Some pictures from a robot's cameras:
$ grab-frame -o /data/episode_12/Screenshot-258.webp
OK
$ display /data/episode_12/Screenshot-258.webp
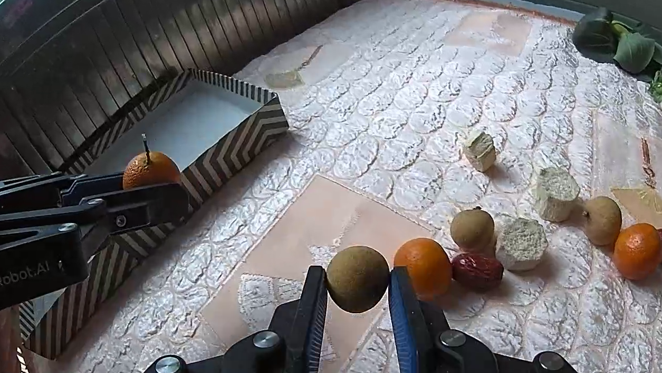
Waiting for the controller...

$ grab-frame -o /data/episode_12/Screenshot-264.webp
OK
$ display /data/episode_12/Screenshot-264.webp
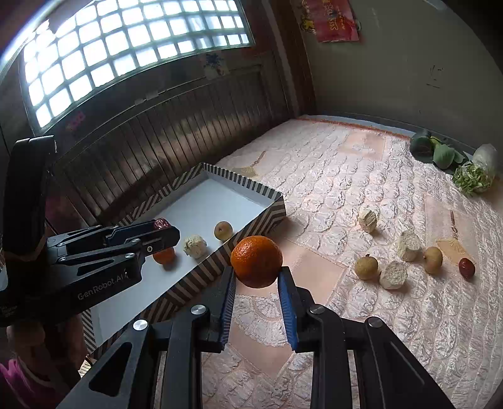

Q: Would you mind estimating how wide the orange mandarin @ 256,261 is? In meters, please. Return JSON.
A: {"result_m": 0.031}
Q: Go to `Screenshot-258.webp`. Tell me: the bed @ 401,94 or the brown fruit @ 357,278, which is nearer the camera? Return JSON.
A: {"result": "brown fruit"}
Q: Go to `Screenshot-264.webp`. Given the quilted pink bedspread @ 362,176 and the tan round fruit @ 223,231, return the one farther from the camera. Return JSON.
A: {"result": "quilted pink bedspread"}
